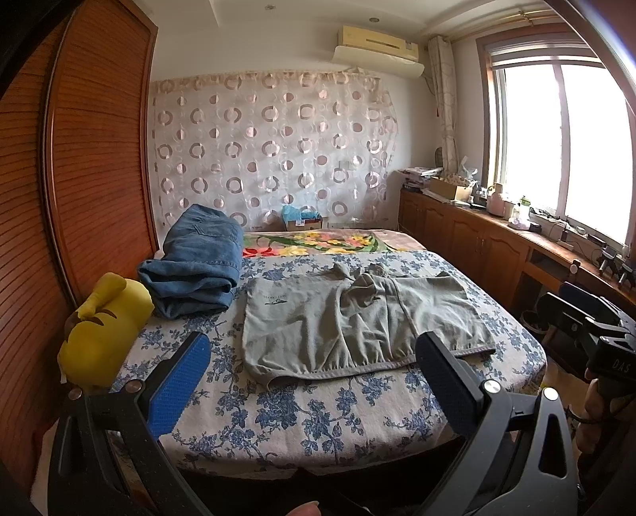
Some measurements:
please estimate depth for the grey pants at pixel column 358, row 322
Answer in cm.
35.6 cm
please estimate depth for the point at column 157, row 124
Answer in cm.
170.2 cm
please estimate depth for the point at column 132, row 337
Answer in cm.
48.3 cm
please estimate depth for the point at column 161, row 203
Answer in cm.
204.1 cm
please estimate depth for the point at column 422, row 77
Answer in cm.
187.7 cm
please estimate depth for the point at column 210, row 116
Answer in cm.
178.8 cm
